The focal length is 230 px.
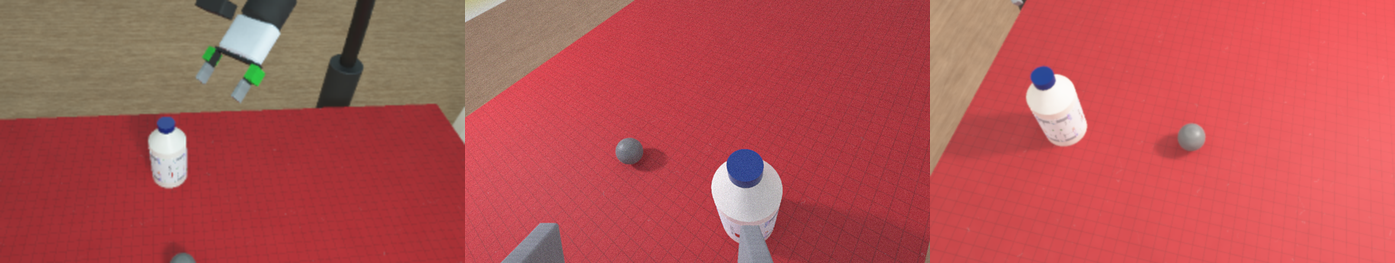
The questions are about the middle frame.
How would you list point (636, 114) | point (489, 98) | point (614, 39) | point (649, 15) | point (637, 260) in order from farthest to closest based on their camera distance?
point (489, 98), point (649, 15), point (614, 39), point (636, 114), point (637, 260)

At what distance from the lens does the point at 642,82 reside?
510 millimetres

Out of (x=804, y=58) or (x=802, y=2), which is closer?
(x=804, y=58)

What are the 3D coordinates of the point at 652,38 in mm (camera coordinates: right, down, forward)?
(-118, -244, 613)

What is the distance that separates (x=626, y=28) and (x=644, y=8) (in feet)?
0.367

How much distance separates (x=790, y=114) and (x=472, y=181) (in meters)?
0.577

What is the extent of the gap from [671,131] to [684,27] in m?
0.336

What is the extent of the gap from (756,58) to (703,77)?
118 millimetres

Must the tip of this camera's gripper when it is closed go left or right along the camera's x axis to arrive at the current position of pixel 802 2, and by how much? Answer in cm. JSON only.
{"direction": "right", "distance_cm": 28.1}

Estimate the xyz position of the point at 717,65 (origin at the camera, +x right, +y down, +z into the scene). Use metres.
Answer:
(0.041, -0.142, 0.498)

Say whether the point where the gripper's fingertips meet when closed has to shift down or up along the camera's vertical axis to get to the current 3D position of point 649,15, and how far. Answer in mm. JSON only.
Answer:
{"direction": "up", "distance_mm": 392}

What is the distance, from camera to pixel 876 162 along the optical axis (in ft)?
1.031

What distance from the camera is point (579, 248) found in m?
0.319

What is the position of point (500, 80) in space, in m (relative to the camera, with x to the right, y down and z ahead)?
(-1.808, -0.465, 2.150)

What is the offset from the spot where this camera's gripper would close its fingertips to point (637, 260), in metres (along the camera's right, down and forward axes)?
(-0.055, 0.113, 0.192)

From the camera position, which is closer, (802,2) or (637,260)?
(637,260)

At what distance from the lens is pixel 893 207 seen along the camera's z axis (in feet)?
0.915

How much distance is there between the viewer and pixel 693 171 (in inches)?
14.03

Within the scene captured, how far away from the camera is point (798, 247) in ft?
0.894

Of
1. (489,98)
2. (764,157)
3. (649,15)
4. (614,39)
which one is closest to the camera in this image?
(764,157)

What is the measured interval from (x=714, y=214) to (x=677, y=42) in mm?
429

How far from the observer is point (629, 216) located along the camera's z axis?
33.3 centimetres

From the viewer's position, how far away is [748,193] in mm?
197

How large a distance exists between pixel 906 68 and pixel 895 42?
2.91 inches

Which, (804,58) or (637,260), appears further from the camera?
(804,58)

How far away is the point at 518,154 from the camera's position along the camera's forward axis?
44.7 centimetres

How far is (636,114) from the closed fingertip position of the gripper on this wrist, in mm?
372
